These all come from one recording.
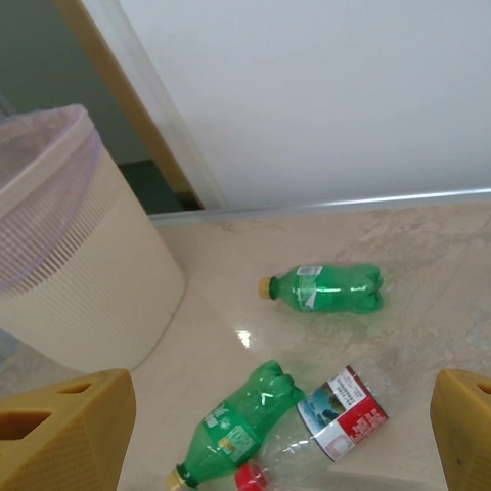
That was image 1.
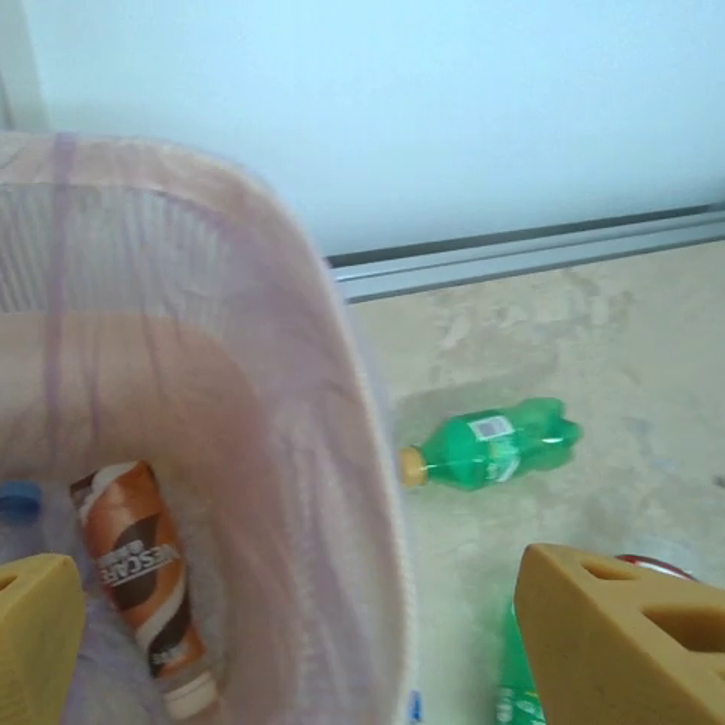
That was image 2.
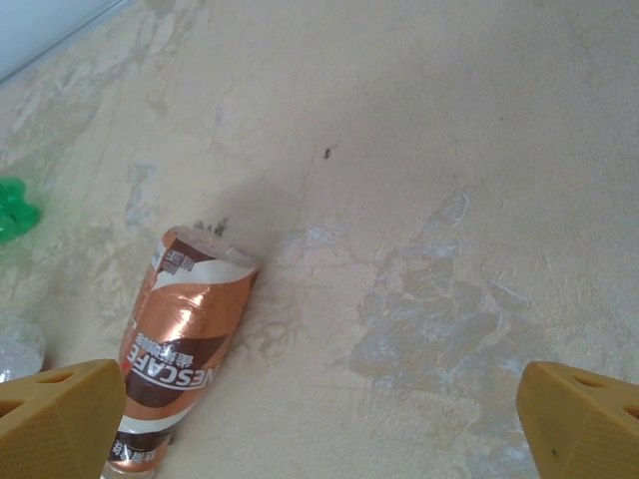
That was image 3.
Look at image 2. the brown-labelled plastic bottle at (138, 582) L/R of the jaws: left
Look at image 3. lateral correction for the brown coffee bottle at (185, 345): left
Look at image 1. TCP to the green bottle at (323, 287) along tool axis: 344 mm
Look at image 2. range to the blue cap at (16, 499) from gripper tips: 379 mm
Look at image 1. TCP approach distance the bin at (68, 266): 319 mm
